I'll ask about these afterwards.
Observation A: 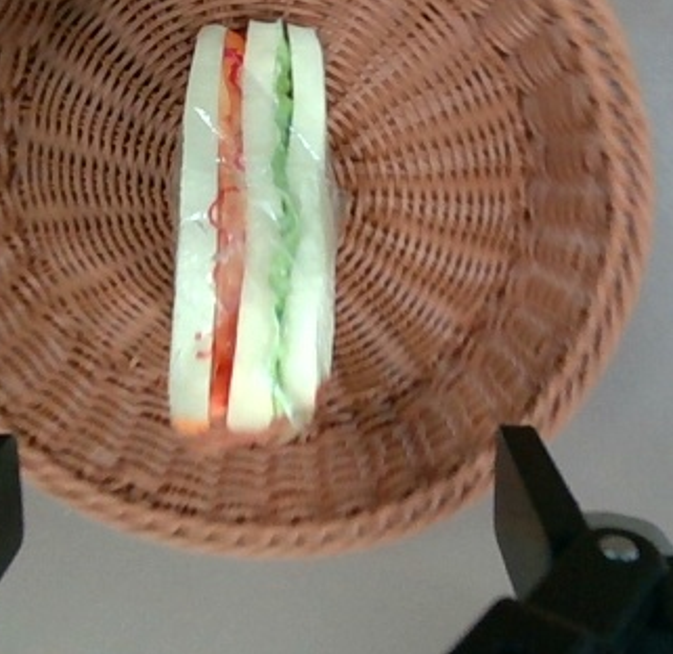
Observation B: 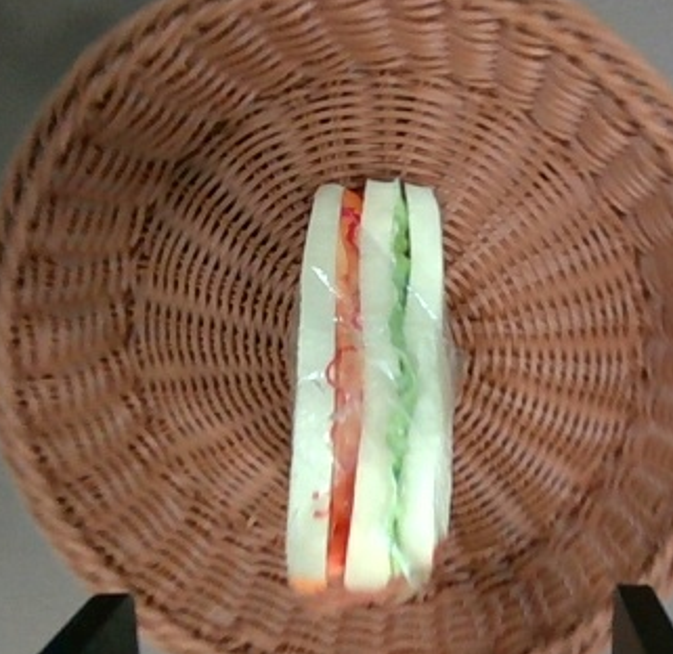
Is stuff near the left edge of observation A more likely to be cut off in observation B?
no
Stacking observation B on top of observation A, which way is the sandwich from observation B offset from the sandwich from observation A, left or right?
right
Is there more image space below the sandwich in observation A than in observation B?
yes
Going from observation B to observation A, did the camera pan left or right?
right
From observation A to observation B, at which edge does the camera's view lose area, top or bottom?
bottom
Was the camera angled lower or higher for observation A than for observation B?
lower
